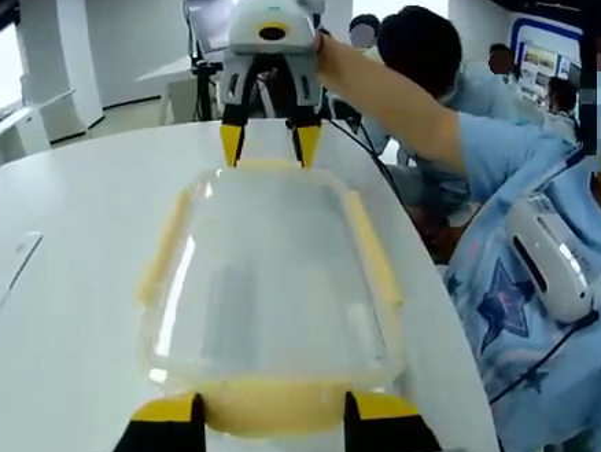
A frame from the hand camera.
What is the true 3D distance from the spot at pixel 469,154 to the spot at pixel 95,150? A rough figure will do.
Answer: Approx. 80 centimetres.
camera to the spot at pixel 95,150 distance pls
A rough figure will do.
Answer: Approx. 59 centimetres.
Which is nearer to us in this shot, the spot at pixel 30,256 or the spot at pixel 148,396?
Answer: The spot at pixel 148,396.
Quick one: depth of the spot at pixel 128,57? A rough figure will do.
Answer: Approx. 336 centimetres.
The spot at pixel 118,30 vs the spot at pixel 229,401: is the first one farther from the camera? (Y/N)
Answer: Y.
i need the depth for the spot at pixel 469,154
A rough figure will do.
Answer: Approx. 37 centimetres.
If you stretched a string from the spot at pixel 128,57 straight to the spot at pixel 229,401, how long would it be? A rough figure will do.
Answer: Approx. 499 centimetres.
